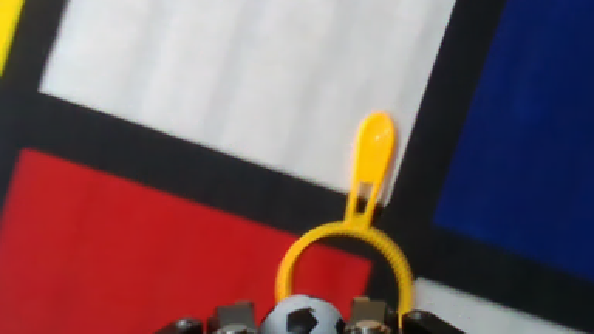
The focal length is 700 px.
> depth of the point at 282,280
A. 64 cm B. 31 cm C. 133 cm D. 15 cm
B
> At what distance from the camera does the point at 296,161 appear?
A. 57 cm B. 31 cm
B
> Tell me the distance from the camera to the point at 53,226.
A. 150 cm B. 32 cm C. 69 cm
B
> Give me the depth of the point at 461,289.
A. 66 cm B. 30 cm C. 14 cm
B
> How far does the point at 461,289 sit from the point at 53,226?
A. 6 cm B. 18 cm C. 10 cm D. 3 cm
B
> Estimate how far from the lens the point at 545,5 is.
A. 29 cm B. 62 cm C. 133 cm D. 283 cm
A
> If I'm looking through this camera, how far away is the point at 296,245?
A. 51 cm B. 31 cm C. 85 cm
B
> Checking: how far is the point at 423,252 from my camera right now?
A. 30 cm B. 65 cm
A
